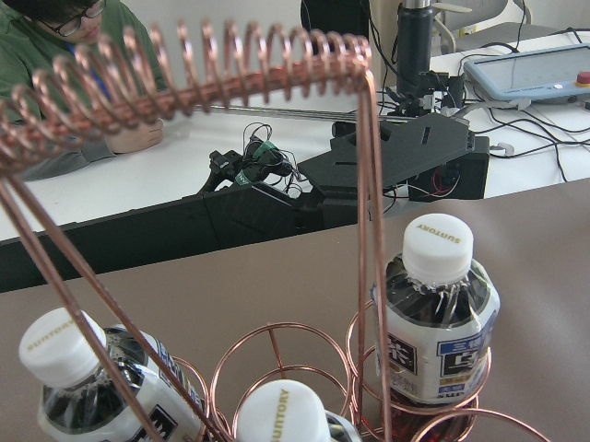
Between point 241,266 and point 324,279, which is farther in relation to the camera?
point 241,266

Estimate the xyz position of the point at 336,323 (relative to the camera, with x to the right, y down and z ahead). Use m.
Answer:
(0.040, 0.098, 0.418)

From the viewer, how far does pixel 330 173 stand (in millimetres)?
568

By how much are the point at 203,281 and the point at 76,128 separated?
1.333 ft

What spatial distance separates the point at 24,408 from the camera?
1.285 ft

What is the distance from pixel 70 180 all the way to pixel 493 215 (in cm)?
80.6

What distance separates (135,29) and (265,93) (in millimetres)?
1291

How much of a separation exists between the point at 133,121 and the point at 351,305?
0.370 meters

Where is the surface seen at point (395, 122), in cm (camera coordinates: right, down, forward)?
(17.7, -18.0, 76.5)

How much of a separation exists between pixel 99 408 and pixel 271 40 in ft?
0.566

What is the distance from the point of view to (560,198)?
1.677ft

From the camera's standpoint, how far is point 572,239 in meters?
0.461

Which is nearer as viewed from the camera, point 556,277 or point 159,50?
point 159,50

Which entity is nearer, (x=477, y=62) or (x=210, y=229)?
(x=210, y=229)

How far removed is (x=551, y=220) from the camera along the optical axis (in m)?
0.486

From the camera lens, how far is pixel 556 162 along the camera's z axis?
0.732 metres

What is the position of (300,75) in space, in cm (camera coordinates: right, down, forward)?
(0.1, -3.2, 9.1)

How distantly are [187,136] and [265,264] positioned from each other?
579mm

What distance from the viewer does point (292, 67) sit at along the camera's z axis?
0.091 metres

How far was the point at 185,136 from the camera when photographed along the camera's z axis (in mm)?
972

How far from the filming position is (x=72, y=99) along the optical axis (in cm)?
8.9

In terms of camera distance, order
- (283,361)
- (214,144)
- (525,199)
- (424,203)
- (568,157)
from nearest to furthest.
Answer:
(283,361), (525,199), (424,203), (568,157), (214,144)

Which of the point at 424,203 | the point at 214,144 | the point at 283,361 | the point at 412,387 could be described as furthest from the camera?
the point at 214,144
